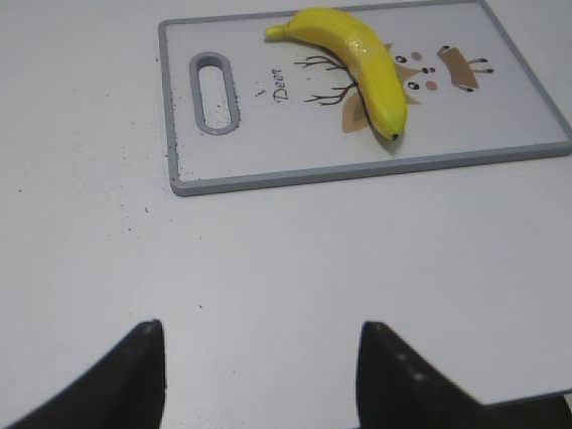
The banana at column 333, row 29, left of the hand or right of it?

Going by the photo, right.

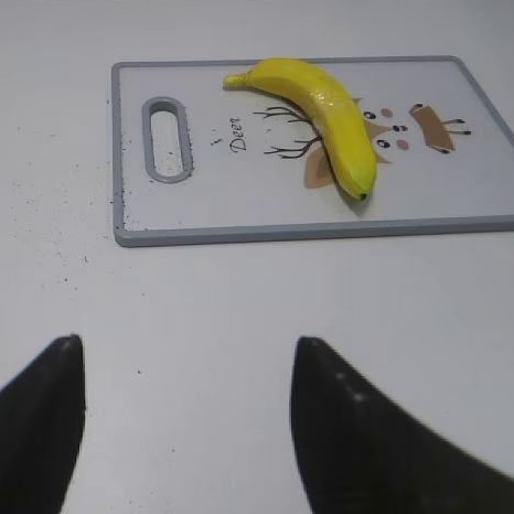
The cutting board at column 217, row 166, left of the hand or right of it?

Going by the photo, right.

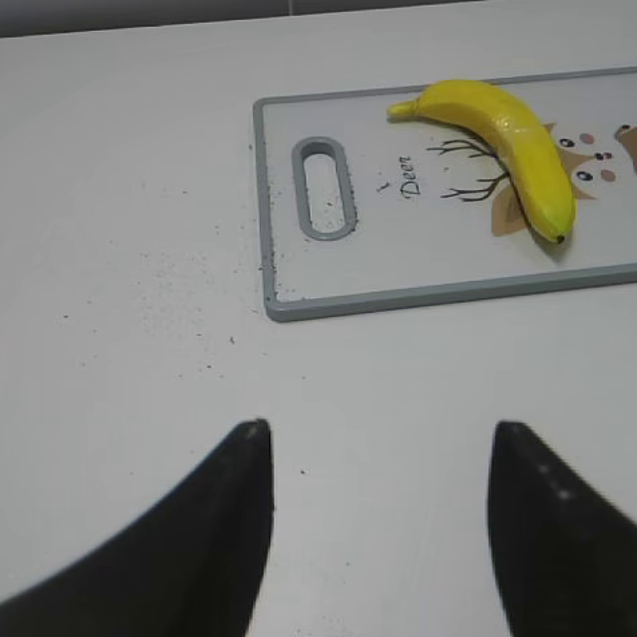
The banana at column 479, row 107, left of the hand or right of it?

Going by the photo, right.

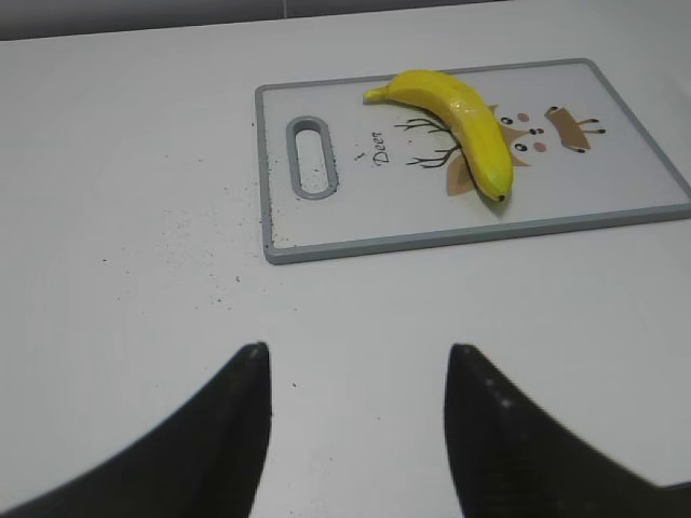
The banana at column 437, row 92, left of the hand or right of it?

Going by the photo, right.

